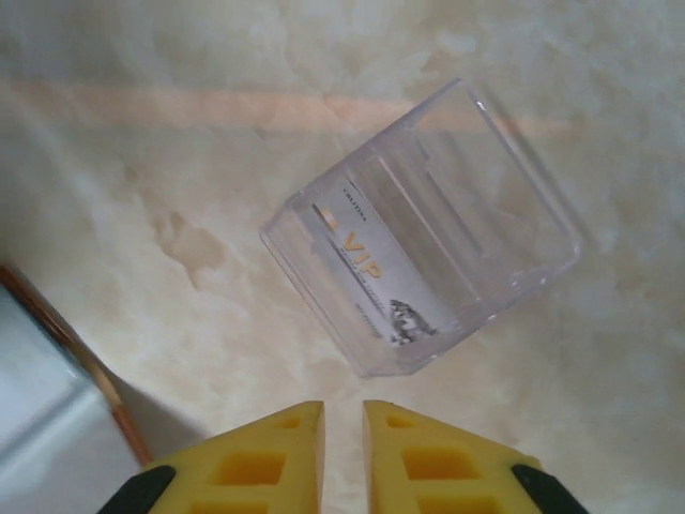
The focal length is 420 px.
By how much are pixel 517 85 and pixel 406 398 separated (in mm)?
208

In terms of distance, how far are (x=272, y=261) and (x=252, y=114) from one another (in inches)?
3.42

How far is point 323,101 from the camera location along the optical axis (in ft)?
0.821

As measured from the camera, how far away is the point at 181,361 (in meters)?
0.232

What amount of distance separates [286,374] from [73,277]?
0.419 feet

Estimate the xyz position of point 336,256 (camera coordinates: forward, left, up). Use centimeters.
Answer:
(22.8, 0.3, 0.3)

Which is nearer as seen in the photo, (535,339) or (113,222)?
(113,222)

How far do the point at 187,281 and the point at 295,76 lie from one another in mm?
135

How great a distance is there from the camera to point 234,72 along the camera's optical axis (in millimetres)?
244

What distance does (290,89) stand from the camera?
24.8 centimetres

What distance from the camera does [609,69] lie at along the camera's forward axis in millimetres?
275

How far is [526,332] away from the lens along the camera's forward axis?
25.8 cm

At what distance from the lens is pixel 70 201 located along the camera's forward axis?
229 mm

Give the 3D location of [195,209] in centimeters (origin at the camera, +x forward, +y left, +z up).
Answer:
(23.7, 8.3, 3.0)

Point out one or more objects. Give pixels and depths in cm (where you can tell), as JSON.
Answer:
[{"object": "holder", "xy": [48, 396], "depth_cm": 21.6}, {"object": "clear box", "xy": [503, 203]}]

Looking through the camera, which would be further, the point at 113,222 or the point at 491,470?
the point at 113,222

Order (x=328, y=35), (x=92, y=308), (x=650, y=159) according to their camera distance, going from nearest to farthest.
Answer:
(x=92, y=308), (x=328, y=35), (x=650, y=159)

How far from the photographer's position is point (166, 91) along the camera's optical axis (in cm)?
23.9
